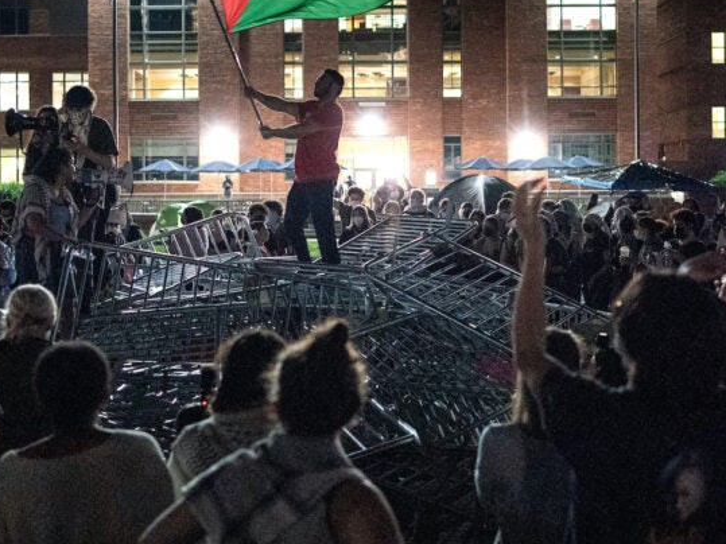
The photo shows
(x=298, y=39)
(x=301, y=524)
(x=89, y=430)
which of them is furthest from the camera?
(x=298, y=39)

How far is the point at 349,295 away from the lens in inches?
253

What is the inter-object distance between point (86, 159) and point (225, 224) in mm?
3621

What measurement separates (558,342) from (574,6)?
5051 centimetres

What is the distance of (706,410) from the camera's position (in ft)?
10.5

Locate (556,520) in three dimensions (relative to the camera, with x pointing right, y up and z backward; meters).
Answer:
(0.61, -0.79, -3.88)

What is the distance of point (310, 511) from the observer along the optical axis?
2779 millimetres

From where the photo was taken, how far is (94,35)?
5085 centimetres

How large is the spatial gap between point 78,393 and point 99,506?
320 millimetres

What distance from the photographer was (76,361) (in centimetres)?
331

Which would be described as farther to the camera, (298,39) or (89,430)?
(298,39)

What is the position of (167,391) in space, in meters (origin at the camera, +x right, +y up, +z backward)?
(-1.05, -0.64, -6.31)

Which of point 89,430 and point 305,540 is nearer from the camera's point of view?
point 305,540

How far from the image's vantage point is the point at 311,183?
28.6ft

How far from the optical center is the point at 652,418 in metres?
3.15

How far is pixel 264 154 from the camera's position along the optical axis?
166 ft

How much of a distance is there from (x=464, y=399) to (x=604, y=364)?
796 mm

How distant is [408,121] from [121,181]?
4406 centimetres

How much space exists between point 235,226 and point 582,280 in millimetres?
3784

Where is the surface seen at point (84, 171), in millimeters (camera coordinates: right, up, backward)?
(-2028, 727, -8415)

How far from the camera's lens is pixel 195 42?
51064 millimetres

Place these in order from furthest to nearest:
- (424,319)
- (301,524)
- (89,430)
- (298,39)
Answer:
(298,39) → (424,319) → (89,430) → (301,524)

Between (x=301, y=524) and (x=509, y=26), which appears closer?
(x=301, y=524)
